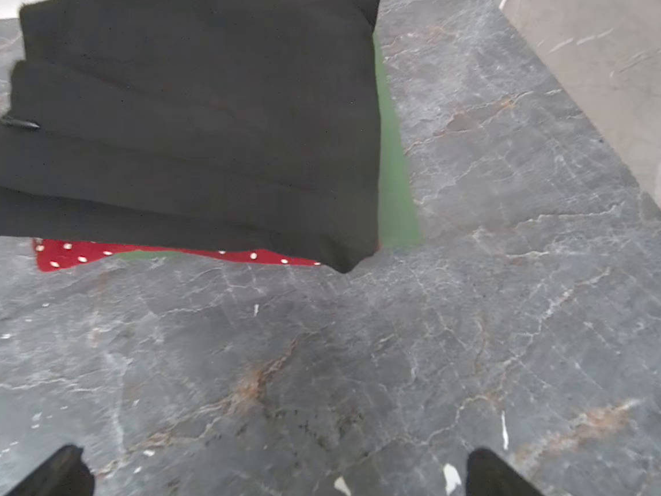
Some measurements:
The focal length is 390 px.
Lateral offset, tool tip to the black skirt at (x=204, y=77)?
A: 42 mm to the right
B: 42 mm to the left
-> B: 42 mm to the left
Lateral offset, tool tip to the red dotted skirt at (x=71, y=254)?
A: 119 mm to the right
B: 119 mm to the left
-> B: 119 mm to the left
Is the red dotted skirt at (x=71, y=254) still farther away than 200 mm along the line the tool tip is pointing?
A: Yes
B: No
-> B: No
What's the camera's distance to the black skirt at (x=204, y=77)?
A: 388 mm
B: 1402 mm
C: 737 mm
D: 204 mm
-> D: 204 mm
